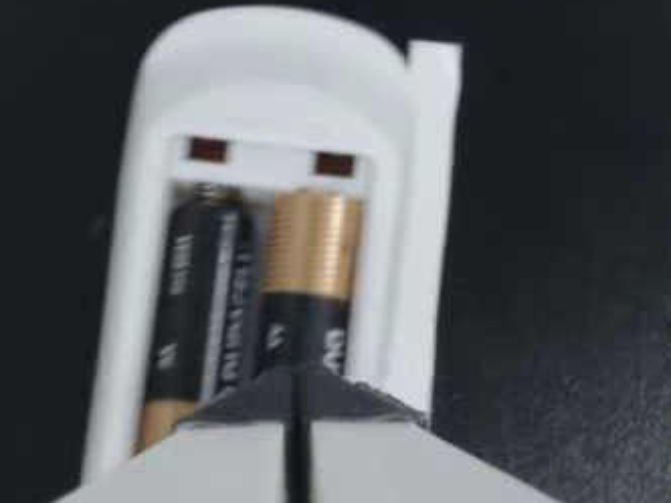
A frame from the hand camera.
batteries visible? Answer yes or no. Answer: Yes.
